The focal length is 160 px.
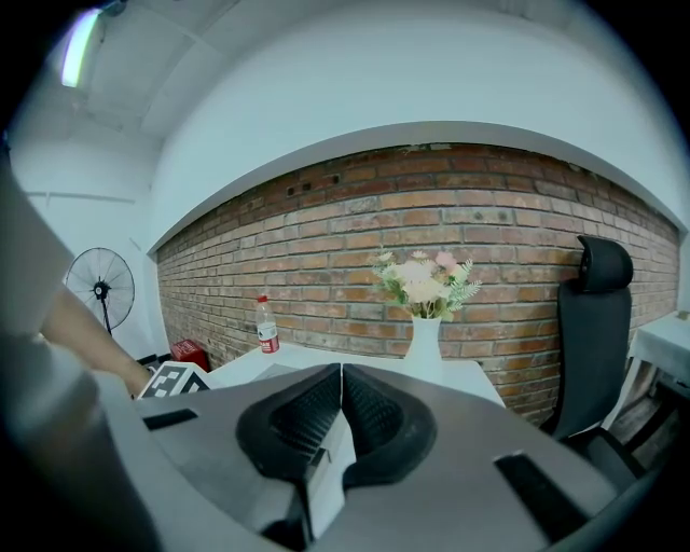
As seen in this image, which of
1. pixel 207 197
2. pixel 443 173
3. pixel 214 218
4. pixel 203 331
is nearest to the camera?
pixel 443 173

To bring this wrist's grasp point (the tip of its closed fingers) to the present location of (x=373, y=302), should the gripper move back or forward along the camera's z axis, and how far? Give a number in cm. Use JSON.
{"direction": "forward", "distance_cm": 39.7}

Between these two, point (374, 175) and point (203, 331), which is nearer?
point (374, 175)

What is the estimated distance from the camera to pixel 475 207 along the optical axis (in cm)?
37.7

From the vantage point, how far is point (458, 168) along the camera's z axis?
0.378 m

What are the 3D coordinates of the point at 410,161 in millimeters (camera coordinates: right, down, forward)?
(205, -378, 425)

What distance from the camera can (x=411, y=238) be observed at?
0.451 m

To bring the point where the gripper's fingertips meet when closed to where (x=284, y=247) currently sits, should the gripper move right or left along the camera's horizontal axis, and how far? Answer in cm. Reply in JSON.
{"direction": "left", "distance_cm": 22.9}

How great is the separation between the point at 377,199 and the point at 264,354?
65.2 cm

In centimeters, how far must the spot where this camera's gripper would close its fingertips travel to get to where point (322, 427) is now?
4.7

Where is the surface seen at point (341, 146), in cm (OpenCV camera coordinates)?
(-1.1, -39.8, 39.9)

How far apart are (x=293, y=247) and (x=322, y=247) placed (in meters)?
0.123

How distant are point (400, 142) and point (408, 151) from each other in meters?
0.060

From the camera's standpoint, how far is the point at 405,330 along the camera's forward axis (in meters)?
0.475

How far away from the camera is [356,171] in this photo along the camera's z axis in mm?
485

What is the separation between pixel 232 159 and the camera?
1.628 ft

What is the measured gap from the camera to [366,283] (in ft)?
1.663

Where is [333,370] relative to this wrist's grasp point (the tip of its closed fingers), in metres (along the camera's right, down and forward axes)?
(0.000, 0.006, -0.007)

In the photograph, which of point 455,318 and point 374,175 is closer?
point 455,318

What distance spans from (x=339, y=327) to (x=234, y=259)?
0.612m

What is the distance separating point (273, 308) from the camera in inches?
25.31

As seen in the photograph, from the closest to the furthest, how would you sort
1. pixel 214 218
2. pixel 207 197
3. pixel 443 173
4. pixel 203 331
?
1. pixel 443 173
2. pixel 207 197
3. pixel 214 218
4. pixel 203 331

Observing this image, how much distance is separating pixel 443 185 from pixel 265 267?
708 mm

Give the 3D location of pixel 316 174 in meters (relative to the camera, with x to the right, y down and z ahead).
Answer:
(-0.105, -0.394, 0.532)

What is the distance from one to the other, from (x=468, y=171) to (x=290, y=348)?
2.823 feet

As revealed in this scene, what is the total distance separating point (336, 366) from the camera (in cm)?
10.4
